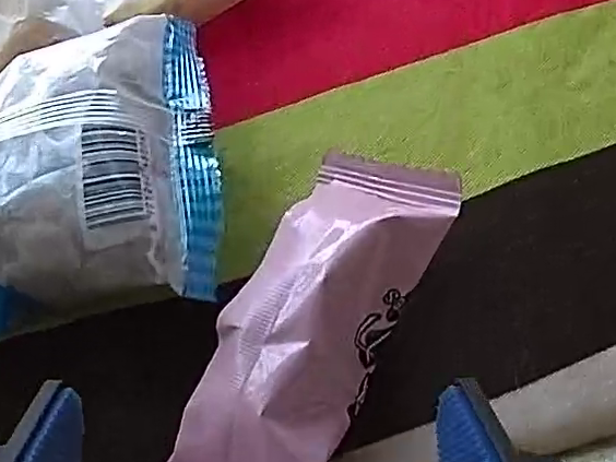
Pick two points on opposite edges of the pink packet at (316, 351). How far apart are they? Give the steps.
True span ≈ 3.1 cm
Edges: (226, 307), (368, 377)
Span in pixels = √((368 - 226)² + (377 - 307)²) = 158 px
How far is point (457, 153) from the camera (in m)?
0.156
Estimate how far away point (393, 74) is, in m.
0.171
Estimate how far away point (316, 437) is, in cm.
12.0
